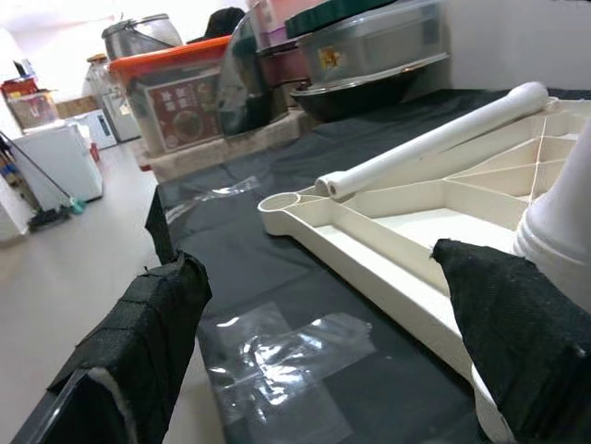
measured distance point (251, 176) to point (283, 351) (cm)	46.2
point (156, 67) distance to camera (cm)	104.6
depth to point (182, 361) (cm)	8.5
measured depth of point (503, 380) (cm)	7.5
range to point (251, 176) (cm)	71.2
